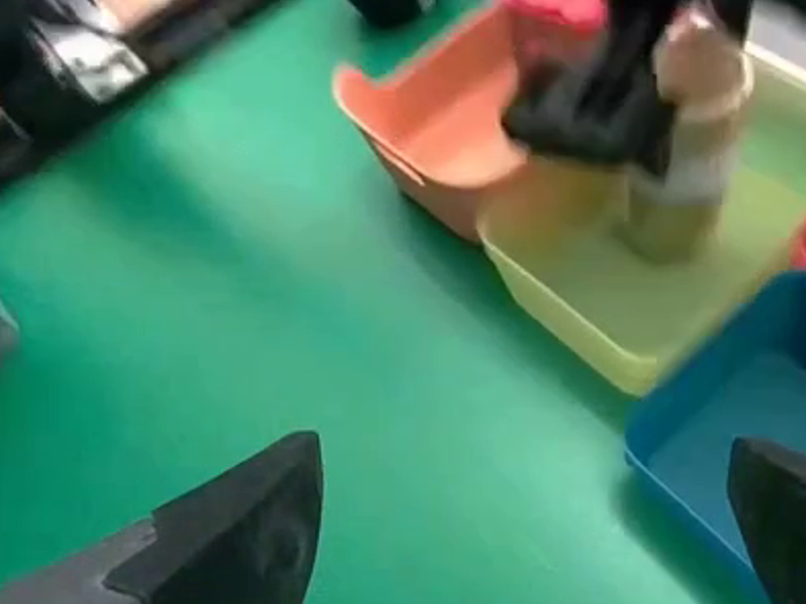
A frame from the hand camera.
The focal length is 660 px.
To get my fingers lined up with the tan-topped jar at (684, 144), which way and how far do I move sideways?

right 90 millimetres

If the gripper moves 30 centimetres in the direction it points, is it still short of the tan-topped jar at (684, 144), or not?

no

